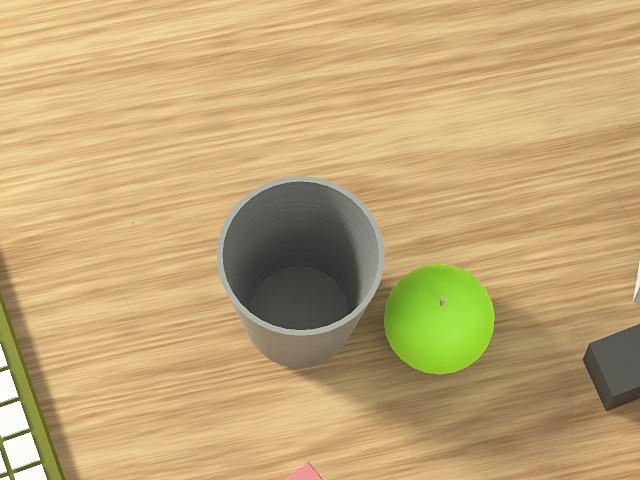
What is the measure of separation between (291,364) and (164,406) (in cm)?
7.4

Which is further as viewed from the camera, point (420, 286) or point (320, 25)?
point (320, 25)

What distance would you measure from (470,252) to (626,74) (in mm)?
144

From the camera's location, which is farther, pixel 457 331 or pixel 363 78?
pixel 363 78

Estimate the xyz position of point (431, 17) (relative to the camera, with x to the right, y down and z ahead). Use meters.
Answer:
(0.065, -0.130, 1.515)

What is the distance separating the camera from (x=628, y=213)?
147.8 centimetres

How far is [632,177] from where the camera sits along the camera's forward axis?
4.872ft

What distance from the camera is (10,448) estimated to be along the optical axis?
141.1 centimetres

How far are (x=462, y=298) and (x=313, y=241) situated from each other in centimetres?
9.1

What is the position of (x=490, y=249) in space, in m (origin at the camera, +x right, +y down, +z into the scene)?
(0.097, 0.005, 1.470)

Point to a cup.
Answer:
[300,267]

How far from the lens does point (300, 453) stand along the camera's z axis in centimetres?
143.0

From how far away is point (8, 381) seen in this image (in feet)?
4.669

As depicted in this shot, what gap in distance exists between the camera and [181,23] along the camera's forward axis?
1511 millimetres

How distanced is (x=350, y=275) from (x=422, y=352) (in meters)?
0.062

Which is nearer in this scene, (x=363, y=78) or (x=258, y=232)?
(x=258, y=232)

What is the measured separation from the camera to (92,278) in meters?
1.461

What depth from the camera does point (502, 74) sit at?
4.935 ft
